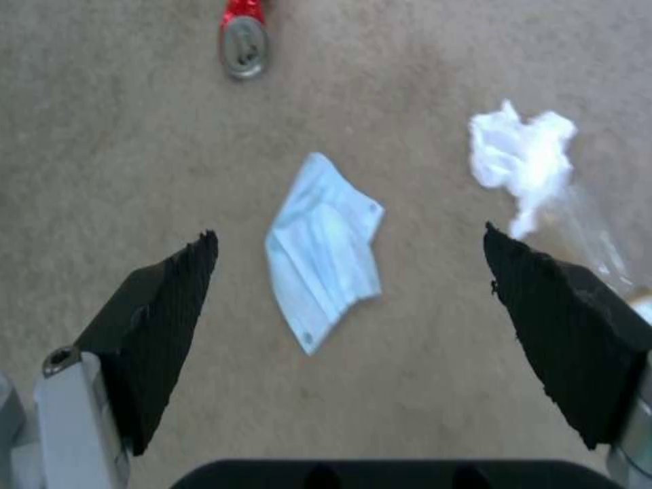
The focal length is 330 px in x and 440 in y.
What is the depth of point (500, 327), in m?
0.287
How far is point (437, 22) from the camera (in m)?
0.380
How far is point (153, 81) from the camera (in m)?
0.344
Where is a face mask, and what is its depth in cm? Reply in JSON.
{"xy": [324, 249], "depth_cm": 29.2}
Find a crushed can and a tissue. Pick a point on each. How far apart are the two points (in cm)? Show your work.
Crushed can: at (243, 39), depth ~ 32.2 cm
Tissue: at (521, 157), depth ~ 31.4 cm
Difference in the image plane ~ 28.1 cm
Depth difference = 32.2 - 31.4 = 0.8 cm
Straight-line distance = sqrt(difference in the image plane**2 + depth difference**2) = sqrt(28.1**2 + 0.8**2) = 28.1 cm
